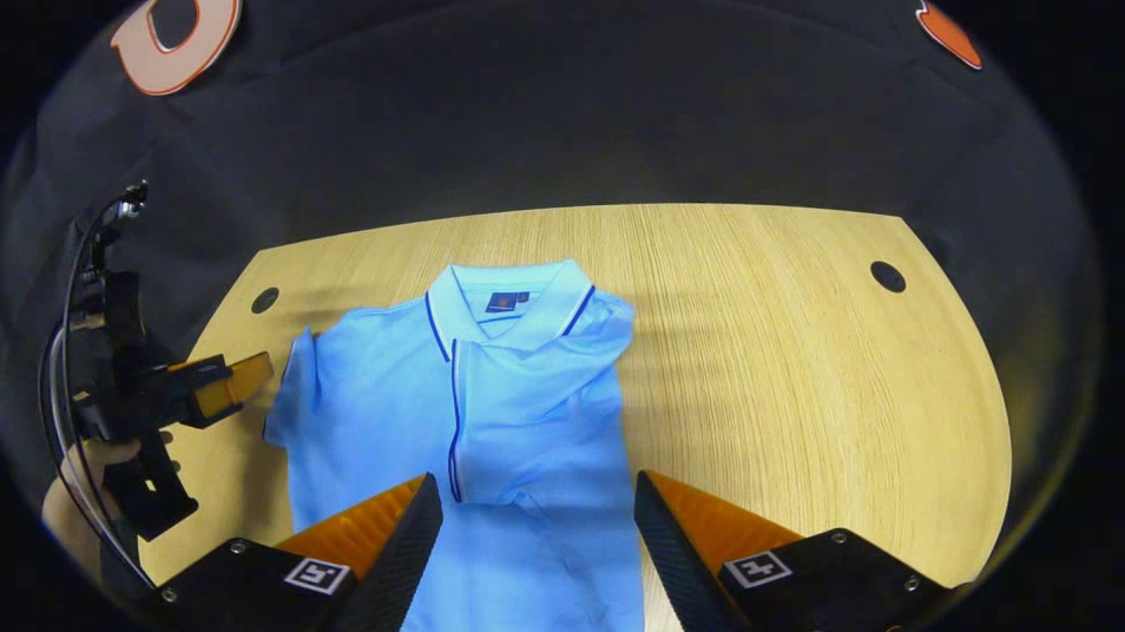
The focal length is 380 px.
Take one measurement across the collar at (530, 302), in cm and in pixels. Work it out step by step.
Real size ≈ 16.4 cm
Opposite edges: (428, 315), (590, 295)
Apparent size = √((590 - 428)² + (315 - 295)²) = 163 px
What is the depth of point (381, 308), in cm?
40.5
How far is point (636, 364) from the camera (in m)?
0.308
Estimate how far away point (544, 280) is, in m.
0.383
